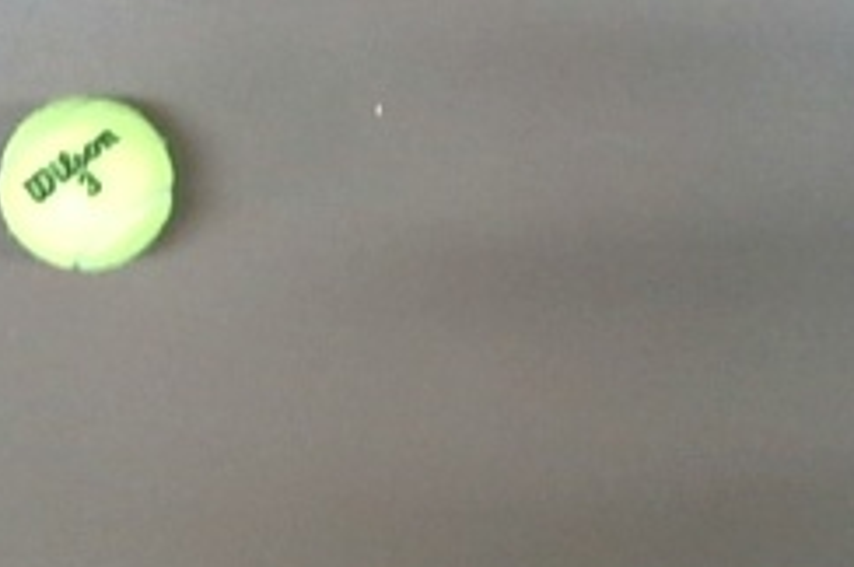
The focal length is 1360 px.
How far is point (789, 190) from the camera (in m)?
0.586
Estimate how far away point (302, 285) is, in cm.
58.5
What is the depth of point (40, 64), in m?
0.569
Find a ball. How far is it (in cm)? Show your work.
Location: (82, 183)
Edge pixels: (85, 99), (85, 271)
Size in the image = 271 - 99 = 172 px
Actual size ≈ 6.7 cm
Depth = focal length * actual size / size in the image = 1360 * 6.7 / 172 = 53.0 cm
